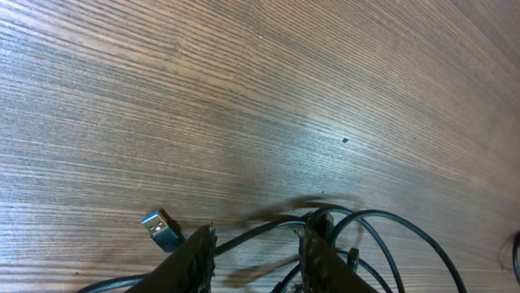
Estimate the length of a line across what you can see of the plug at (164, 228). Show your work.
Real size ≈ 1.7 cm
Opposite edges: (152, 239), (173, 221)
Apparent size = √((173 - 152)² + (239 - 221)²) = 28 px
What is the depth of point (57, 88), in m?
0.14
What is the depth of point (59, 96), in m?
0.14
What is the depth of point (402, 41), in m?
0.23
